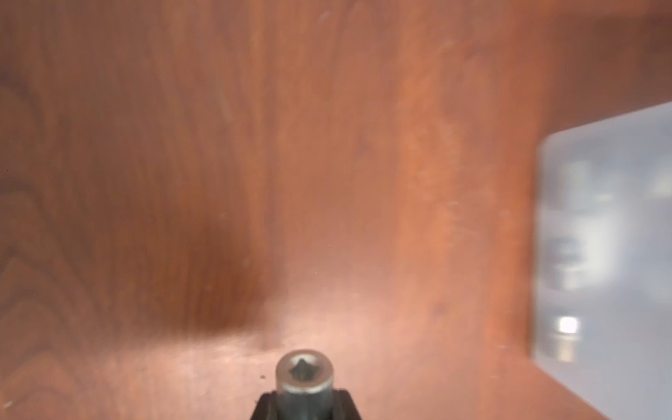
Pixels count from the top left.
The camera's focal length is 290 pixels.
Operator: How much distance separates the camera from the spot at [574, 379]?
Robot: The camera's distance to the spot at [574, 379] comes out to 15.9cm.
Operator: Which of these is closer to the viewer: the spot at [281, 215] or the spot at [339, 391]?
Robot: Checking the spot at [281, 215] against the spot at [339, 391], the one with less depth is the spot at [339, 391].
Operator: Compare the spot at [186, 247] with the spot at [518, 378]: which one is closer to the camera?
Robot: In the depth comparison of the spot at [186, 247] and the spot at [518, 378], the closer one is the spot at [186, 247].
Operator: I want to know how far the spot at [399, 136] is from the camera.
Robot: The range from the camera to the spot at [399, 136] is 15.3cm.
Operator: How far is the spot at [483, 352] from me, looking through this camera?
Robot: The spot at [483, 352] lies at roughly 18.4cm from the camera.
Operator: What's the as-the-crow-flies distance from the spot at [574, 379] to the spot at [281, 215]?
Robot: In the real scene, the spot at [574, 379] and the spot at [281, 215] are separated by 17.3cm, point to point.
